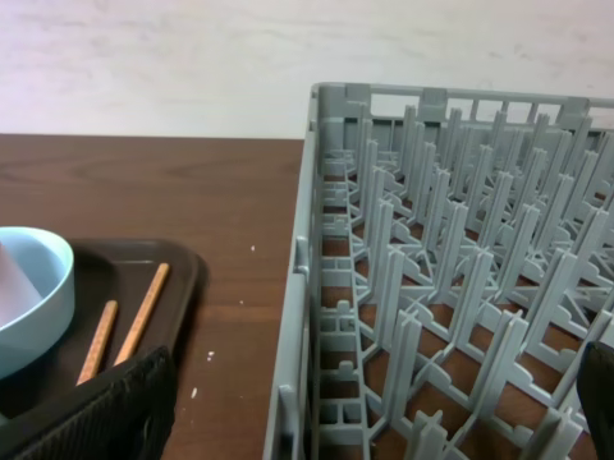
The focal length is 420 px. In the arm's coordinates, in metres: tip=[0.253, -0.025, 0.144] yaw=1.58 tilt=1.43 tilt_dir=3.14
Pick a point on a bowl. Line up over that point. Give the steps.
Bowl: pixel (8, 346)
Spot straight below the gripper: below the image
Offset right in the image: about -0.202 m
Offset up in the image: about 0.101 m
Image right, in the arm's axes = (cos(yaw), sin(yaw)) = (cos(1.58), sin(1.58)) = (-0.009, 1.000)
Image up, in the arm's axes = (-sin(yaw), cos(yaw)) = (-1.000, -0.009)
Move = offset right * image right + offset up * image up = -0.202 * (-0.009, 1.000) + 0.101 * (-1.000, -0.009) = (-0.099, -0.203) m
New position = tip + move = (0.253, -0.025) + (-0.099, -0.203) = (0.154, -0.228) m
Length of the move = sqrt((-0.099)^2 + (-0.203)^2) = 0.226 m
Lined up before the move (within 0.02 m)? 0.226 >= 0.02, so no
